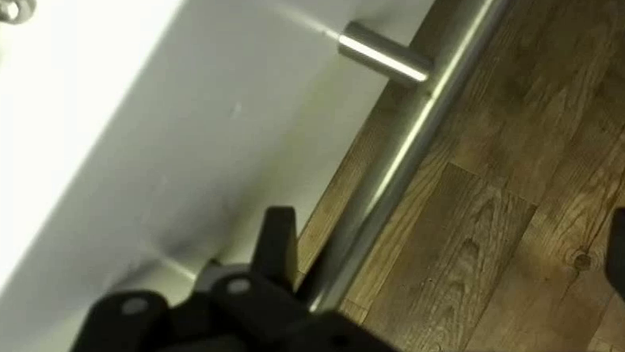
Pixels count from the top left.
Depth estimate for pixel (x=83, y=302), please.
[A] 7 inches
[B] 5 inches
[B] 5 inches
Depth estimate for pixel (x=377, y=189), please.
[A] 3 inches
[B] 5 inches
[B] 5 inches
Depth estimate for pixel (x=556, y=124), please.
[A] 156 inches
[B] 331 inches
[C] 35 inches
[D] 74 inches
[C] 35 inches
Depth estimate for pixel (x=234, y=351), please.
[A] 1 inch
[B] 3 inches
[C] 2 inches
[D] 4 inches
[D] 4 inches
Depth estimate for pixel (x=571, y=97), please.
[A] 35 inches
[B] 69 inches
[A] 35 inches
